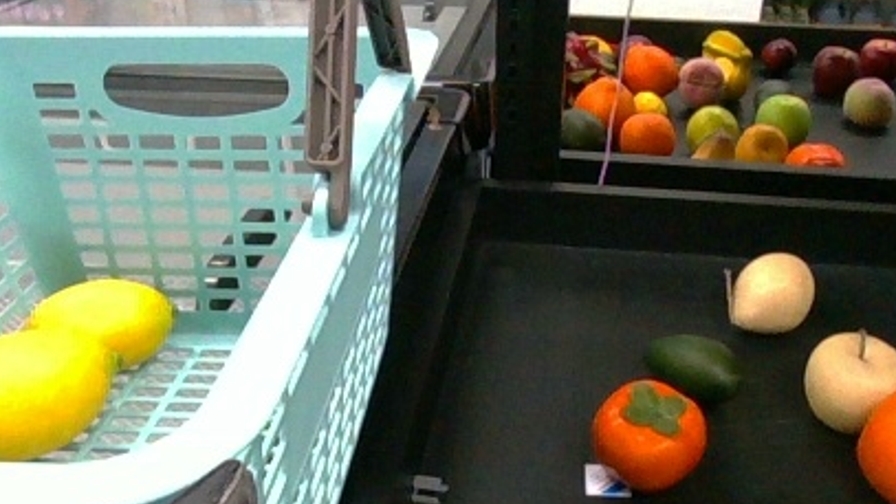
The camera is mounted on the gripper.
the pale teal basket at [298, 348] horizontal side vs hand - Left
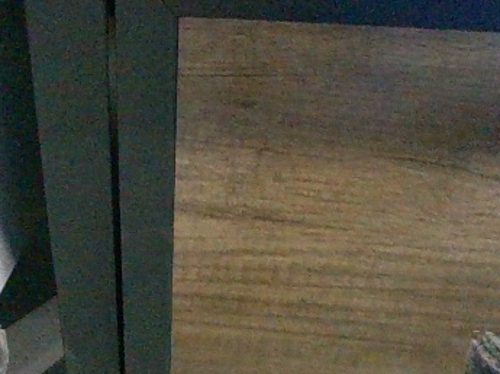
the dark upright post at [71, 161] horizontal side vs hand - Left
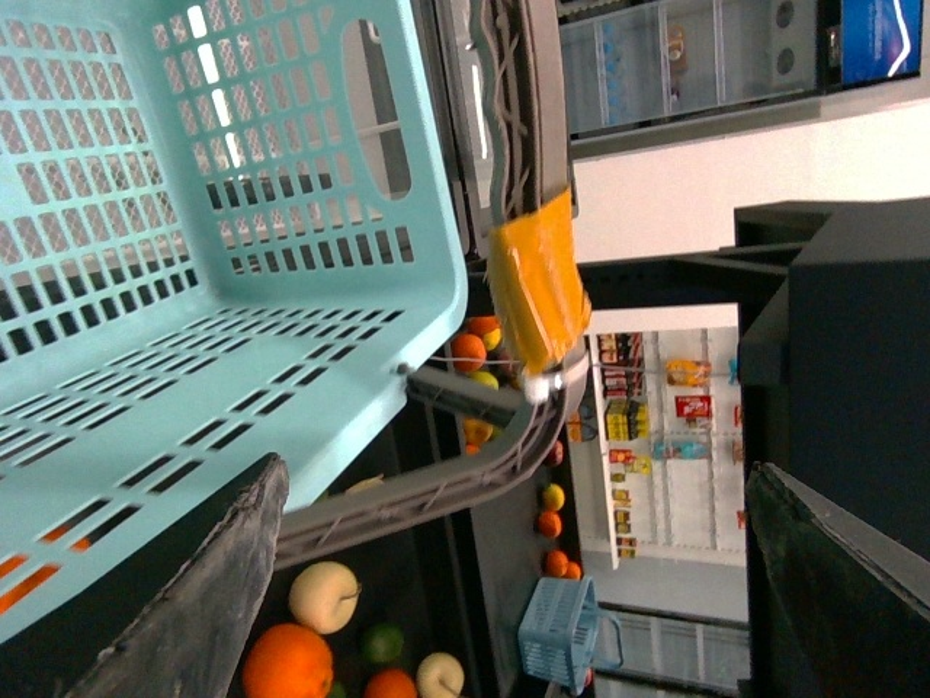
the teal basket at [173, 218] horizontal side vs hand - Left
